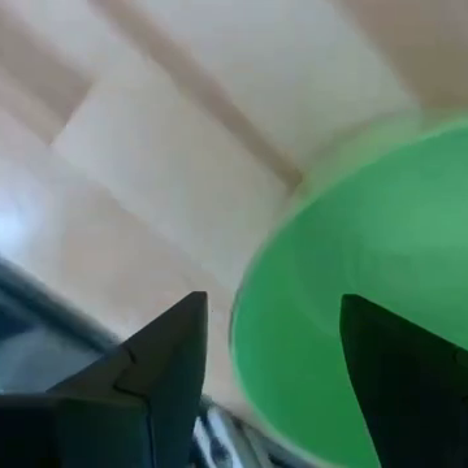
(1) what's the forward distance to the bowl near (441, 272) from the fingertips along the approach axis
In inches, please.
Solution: 1.2
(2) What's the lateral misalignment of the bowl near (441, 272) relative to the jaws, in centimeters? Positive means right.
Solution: 5.8
